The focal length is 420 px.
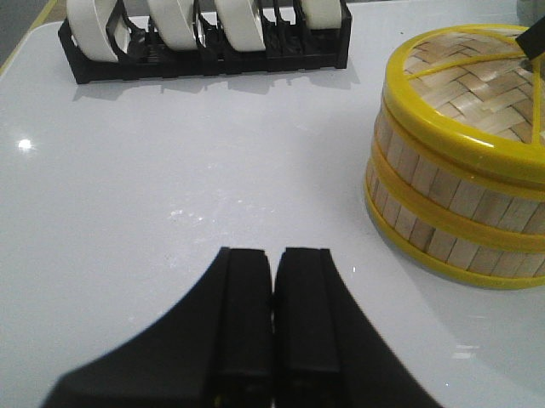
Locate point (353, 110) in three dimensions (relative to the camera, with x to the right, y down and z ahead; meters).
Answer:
(0.107, -0.099, 0.558)

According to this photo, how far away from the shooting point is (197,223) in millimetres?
419

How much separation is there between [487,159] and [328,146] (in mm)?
238

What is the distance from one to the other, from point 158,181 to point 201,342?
0.408 metres

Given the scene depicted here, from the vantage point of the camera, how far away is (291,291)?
0.092 m

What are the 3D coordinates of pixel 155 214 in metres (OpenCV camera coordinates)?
(-0.121, 0.030, 0.429)

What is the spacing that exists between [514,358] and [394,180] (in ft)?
0.541

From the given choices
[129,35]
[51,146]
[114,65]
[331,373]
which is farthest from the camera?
[129,35]

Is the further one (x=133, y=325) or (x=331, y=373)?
(x=133, y=325)

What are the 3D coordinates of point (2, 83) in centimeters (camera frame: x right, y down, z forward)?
(-40.0, -15.0, 62.0)

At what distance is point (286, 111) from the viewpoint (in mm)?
560

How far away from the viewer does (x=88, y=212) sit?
1.432ft

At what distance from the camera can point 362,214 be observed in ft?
1.410

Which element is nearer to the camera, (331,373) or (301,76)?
(331,373)

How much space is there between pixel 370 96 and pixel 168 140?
280mm

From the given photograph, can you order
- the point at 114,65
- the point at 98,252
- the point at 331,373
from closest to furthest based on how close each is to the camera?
1. the point at 331,373
2. the point at 98,252
3. the point at 114,65

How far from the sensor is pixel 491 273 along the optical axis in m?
0.354

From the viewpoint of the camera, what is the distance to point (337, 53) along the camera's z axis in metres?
0.619

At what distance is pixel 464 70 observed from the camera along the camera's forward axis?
34.0cm

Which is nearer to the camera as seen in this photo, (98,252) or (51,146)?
(98,252)

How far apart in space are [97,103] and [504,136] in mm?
502

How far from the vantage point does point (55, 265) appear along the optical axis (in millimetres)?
392

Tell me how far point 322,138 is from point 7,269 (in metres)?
0.360
